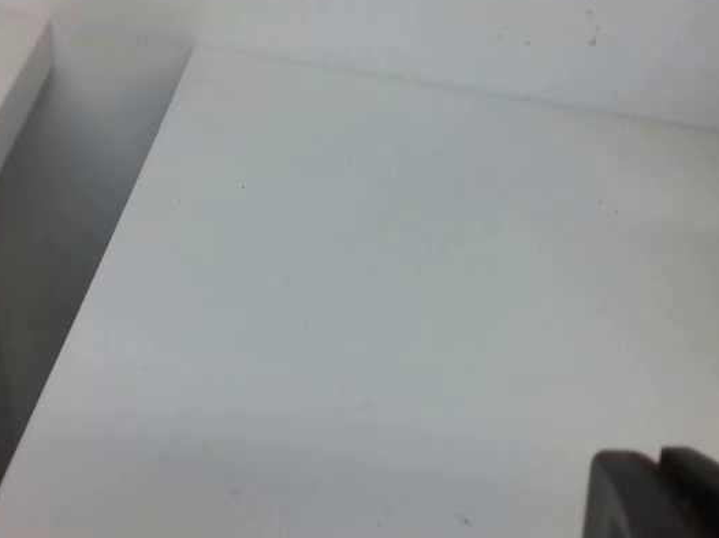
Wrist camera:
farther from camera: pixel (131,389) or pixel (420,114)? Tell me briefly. Pixel (420,114), it's more distant.
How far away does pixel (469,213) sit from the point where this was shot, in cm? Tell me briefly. Depth: 48.0 cm.
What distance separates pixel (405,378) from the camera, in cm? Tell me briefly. 36.1 cm from the camera.
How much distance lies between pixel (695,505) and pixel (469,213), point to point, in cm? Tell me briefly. Best guess: 39.3 cm.
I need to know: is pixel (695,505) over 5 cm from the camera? Yes
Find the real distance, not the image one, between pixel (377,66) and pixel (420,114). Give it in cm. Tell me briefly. 4.8 cm
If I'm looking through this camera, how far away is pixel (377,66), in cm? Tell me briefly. About 58.5 cm from the camera.
